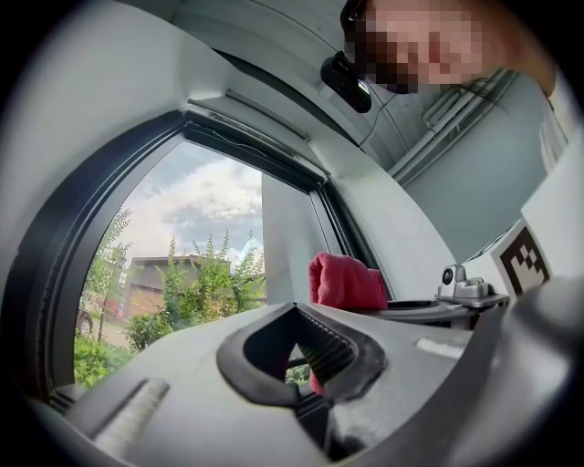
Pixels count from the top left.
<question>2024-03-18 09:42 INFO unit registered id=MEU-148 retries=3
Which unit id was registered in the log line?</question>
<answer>The registered unit id is MEU-148.</answer>
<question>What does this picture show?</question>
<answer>It is a wide-angle view past a gripper towards a folded cloth by a large window, with a person leaning in at the top right.</answer>
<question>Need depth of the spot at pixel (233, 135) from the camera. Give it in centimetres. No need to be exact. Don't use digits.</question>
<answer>Forty-two centimetres</answer>
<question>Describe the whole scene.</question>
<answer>A gripper fills the bottom of a fisheye view, with a dark-framed window on the left looking out on green plants, a building and a cloudy sky. A folded cloth sits near the window, and a black-and-white square marker is on the right. A person with a blurred face leans in from the top right, under a ceiling with pipes along it.</answer>
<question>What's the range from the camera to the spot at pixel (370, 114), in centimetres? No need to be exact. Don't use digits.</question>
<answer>One hundred fifteen centimetres</answer>
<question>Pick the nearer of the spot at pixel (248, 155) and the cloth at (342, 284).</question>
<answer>The cloth at (342, 284)</answer>
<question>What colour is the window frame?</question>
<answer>Black or dark grey</answer>
